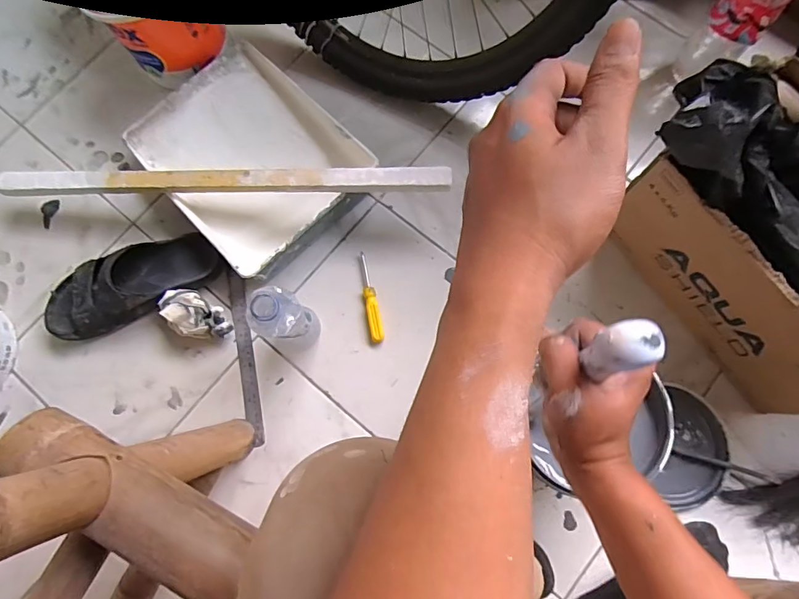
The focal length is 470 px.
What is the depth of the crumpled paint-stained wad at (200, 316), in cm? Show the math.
Endpoints: (163, 295), (226, 335)
Actual span ≈ 11.9 cm
Span in pixels = √((226 − 163)² + (335 − 295)²) = 75 px
Depth = focal length × actual span ÷ span in pixels = 470 × 11.9 ÷ 75 = 74.6 cm
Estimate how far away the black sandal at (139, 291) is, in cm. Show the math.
Endpoints: (44, 325), (213, 246)
Actual span ≈ 29.9 cm
Span in pixels = √((213 − 44)² + (325 − 246)²) = 187 px
Depth = focal length × actual span ÷ span in pixels = 470 × 29.9 ÷ 187 = 75.1 cm
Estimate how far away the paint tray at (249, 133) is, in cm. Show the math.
Endpoints: (187, 80), (319, 234)
Actual span ≈ 33.9 cm
Span in pixels = √((319 − 187)² + (234 − 80)²) = 203 px
Depth = focal length × actual span ÷ span in pixels = 470 × 33.9 ÷ 203 = 78.5 cm
